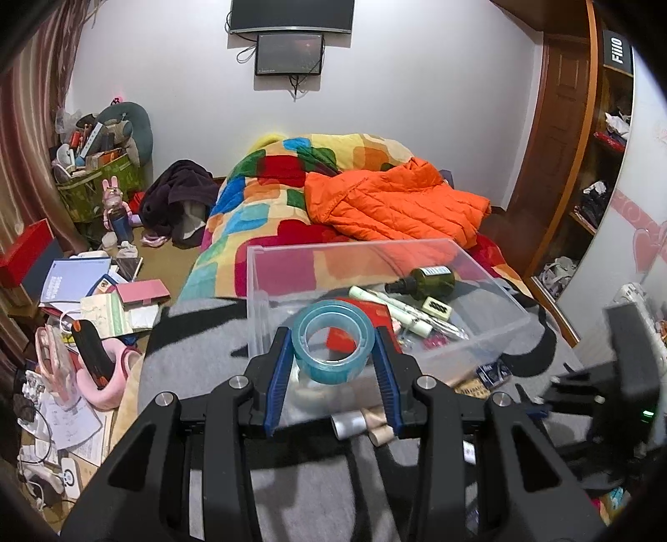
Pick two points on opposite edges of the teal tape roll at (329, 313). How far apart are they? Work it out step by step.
Real size ≈ 4.2 cm
Edges: (333, 299), (333, 384)
Size in pixels = 384 - 299 = 85 px
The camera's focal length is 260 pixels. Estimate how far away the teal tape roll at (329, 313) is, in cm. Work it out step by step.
Distance = focal length * real size / size in pixels = 260 * 4.2 / 85 = 12.8 cm
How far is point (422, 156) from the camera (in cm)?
174.0
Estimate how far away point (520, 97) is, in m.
1.40
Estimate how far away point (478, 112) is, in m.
1.51
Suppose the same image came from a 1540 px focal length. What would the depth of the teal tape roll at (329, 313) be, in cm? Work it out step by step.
Distance = focal length * real size / size in pixels = 1540 * 4.2 / 85 = 76.1 cm
